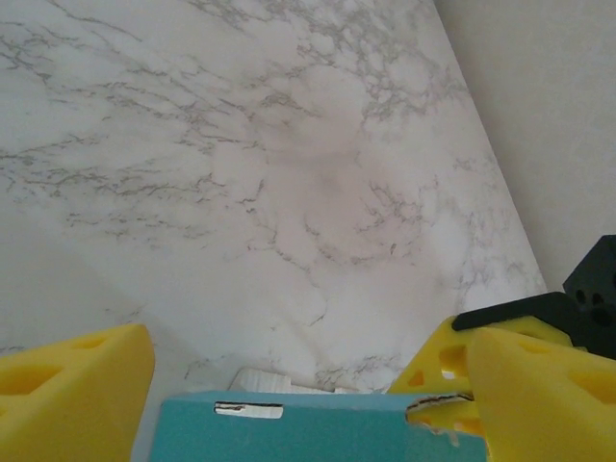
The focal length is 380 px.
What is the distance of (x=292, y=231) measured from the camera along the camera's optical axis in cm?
26.3

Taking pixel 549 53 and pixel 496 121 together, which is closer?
pixel 549 53

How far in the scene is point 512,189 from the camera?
68.9 cm

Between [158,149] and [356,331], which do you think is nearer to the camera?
[158,149]

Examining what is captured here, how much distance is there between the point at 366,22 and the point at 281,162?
26.8cm

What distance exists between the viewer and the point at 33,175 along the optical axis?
0.536 ft

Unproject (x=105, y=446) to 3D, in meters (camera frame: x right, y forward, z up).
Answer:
(-0.041, 0.075, -0.044)

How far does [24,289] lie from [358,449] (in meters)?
0.141

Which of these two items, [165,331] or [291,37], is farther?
[291,37]

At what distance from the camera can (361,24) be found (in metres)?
0.429

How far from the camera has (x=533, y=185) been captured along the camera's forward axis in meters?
0.667

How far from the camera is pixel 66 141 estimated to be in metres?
0.177

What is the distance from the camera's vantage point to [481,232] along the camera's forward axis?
508 millimetres

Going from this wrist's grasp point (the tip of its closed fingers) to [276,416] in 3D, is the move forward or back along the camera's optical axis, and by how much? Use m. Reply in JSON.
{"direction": "forward", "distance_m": 0.028}

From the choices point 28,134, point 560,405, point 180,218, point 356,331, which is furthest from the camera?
point 356,331

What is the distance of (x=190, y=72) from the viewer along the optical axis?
0.239 m

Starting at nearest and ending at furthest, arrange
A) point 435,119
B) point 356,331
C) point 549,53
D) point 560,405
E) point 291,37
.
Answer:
1. point 560,405
2. point 356,331
3. point 291,37
4. point 435,119
5. point 549,53

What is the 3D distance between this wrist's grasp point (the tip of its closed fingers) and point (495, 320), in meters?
0.072

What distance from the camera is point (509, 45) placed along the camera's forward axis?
0.641m

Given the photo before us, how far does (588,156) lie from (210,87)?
637 mm

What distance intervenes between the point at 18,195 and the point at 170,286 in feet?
0.250

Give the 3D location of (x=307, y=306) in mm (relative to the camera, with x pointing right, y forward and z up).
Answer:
(1, 253, -52)

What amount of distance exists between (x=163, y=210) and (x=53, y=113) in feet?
0.219

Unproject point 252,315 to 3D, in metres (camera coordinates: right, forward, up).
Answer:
(-0.032, 0.222, -0.050)

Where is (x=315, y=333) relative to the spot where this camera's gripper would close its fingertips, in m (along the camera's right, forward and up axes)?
(0.005, 0.156, -0.040)

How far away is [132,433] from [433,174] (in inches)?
16.80

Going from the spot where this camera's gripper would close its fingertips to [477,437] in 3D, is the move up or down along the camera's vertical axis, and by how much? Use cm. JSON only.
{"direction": "down", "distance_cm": 3.0}
